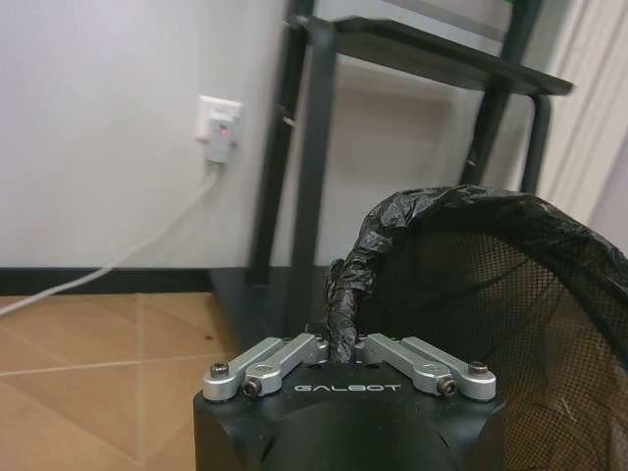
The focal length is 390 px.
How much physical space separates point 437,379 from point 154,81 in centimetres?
75.5

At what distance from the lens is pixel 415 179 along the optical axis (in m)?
1.036

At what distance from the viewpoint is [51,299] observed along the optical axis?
0.774 m

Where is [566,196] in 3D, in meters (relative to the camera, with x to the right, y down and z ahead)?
(0.698, -0.124, 1.063)

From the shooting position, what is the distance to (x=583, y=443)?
242 mm

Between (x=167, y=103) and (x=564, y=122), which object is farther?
(x=564, y=122)

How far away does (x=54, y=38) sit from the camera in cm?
63.7

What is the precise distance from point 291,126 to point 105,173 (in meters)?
0.375

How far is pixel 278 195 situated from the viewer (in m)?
0.750

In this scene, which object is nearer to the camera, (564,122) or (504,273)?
(504,273)

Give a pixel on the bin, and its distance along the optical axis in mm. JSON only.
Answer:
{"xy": [491, 295], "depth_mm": 272}

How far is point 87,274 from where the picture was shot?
802mm

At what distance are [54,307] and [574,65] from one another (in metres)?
1.254

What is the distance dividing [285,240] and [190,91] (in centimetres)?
38.9

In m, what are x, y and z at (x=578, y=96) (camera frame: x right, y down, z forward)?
(0.647, -0.356, 0.940)

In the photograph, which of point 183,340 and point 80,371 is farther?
point 183,340

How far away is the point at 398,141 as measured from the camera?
3.178 ft

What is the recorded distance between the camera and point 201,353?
0.715m
